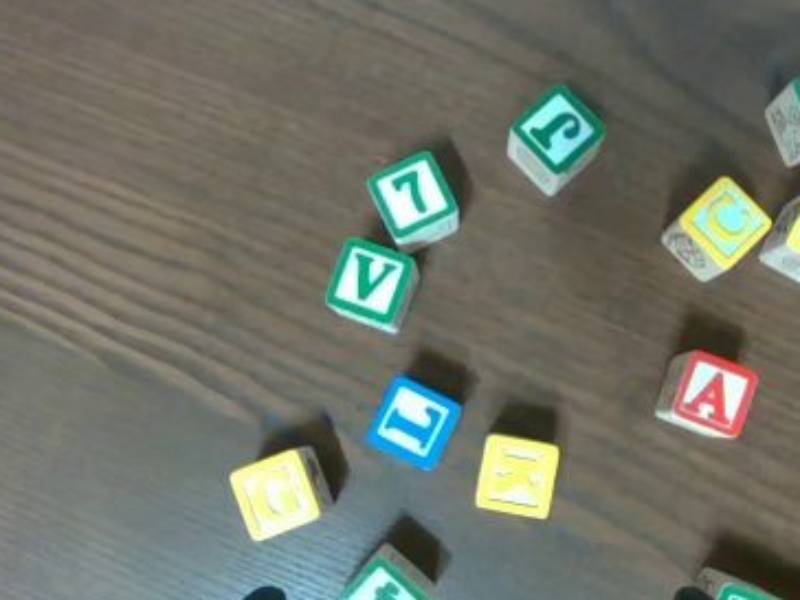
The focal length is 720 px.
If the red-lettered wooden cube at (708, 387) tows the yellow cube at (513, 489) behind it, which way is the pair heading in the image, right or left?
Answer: right
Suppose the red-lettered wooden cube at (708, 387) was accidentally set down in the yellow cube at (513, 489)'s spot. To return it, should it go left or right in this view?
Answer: right
